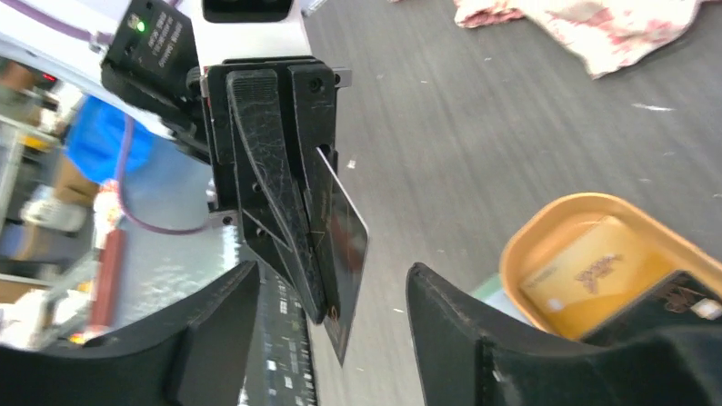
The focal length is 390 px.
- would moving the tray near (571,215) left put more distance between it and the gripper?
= no
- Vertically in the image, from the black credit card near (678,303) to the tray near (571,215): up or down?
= up
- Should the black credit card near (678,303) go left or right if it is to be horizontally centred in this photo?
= left
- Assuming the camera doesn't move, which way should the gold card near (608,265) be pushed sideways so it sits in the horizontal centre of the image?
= left
